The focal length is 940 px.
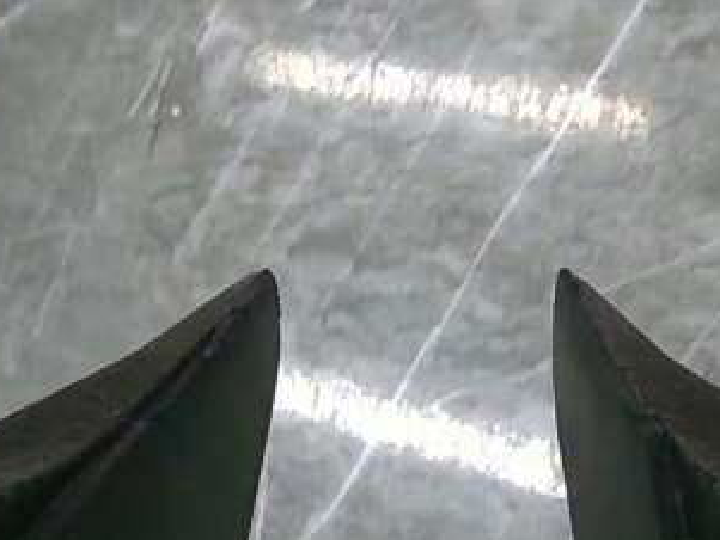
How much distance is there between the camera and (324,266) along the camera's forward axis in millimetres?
346

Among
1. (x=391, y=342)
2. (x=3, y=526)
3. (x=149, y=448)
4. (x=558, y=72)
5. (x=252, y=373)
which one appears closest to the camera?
(x=3, y=526)

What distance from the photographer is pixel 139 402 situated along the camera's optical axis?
0.098 metres

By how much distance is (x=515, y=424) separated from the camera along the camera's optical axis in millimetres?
313

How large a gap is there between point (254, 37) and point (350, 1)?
42 mm

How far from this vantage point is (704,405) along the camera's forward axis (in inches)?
3.63

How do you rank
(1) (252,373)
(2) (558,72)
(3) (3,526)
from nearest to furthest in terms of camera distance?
(3) (3,526)
(1) (252,373)
(2) (558,72)

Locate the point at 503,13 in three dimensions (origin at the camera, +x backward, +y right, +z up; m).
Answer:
(-0.313, 0.049, 0.088)

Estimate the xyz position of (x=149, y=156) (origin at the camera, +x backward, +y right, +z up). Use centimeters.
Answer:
(-38.2, -8.4, 4.6)

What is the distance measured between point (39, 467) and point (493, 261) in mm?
247

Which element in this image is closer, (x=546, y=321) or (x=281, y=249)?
(x=546, y=321)

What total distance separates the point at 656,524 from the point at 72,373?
35.5 cm

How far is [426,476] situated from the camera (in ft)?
1.075

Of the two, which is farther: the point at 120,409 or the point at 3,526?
the point at 120,409

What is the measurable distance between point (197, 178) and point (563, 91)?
14.9 centimetres

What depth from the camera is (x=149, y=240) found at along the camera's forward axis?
382mm

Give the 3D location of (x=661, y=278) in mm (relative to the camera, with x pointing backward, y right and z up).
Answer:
(-290, 95, -3)

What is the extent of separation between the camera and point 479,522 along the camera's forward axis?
319mm

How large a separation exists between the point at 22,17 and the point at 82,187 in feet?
0.276

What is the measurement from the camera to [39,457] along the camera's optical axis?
8.3 cm

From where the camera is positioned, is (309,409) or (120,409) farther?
(309,409)

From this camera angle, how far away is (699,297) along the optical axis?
0.935 ft

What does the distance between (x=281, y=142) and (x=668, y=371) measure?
26.6 cm
